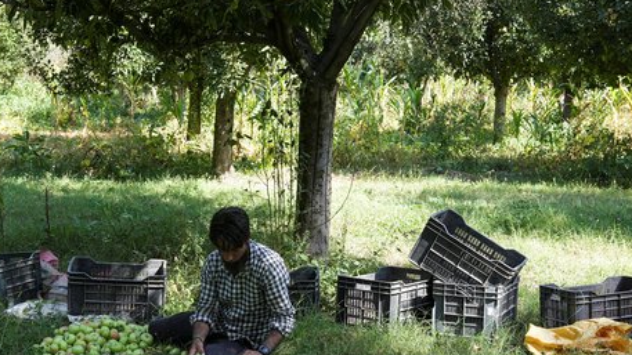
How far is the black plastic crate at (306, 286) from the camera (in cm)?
559.4
